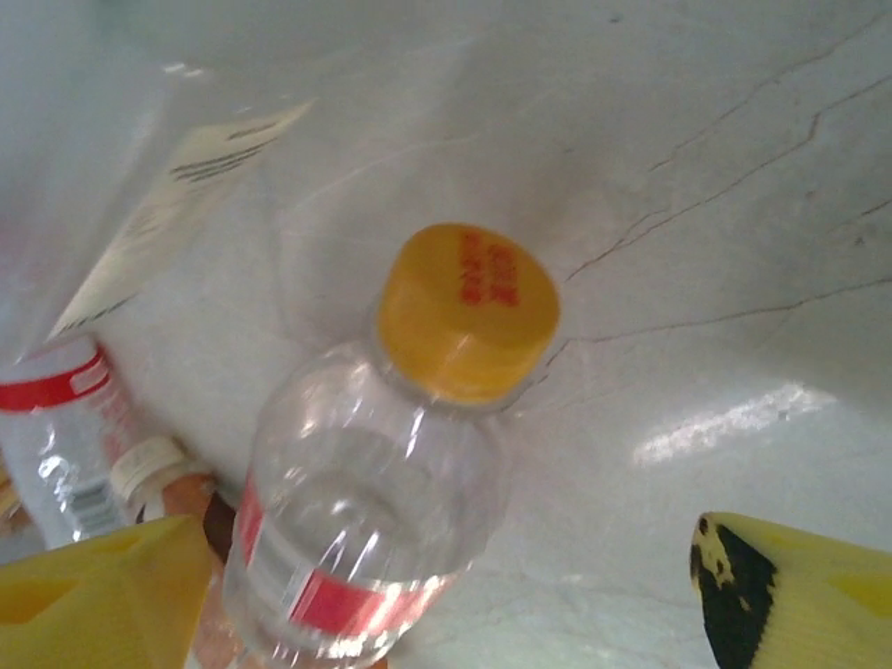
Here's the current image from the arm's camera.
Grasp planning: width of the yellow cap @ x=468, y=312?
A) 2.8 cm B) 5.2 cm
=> A) 2.8 cm
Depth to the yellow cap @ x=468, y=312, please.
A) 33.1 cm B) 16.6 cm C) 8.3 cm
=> C) 8.3 cm
